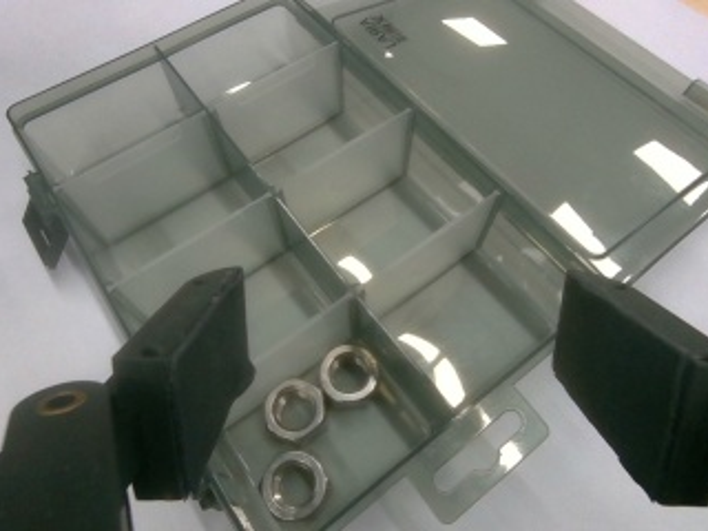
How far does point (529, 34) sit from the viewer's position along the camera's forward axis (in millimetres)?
264

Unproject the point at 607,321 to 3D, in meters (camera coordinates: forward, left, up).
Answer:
(0.081, -0.043, -0.010)

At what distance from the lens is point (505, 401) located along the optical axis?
0.455 feet

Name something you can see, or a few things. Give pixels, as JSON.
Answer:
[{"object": "see-through grey plastic box", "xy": [255, 233]}, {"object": "flat clear lid", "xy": [554, 142]}]

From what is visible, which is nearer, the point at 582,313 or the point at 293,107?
the point at 582,313

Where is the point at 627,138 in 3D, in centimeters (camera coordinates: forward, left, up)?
(23.1, -13.2, 6.2)

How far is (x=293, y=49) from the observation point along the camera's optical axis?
24.3cm

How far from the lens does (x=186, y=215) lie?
0.21 m

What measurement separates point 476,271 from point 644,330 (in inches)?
4.95

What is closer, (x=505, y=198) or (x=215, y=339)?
(x=215, y=339)

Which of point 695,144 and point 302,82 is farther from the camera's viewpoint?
point 695,144

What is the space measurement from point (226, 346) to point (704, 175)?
237 mm

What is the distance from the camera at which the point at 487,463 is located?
135mm

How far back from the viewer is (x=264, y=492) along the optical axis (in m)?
0.16

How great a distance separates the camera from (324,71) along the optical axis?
0.21 metres

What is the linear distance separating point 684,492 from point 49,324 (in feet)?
0.69

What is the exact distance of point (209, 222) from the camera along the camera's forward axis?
0.21 m

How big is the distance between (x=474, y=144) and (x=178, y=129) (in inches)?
5.24
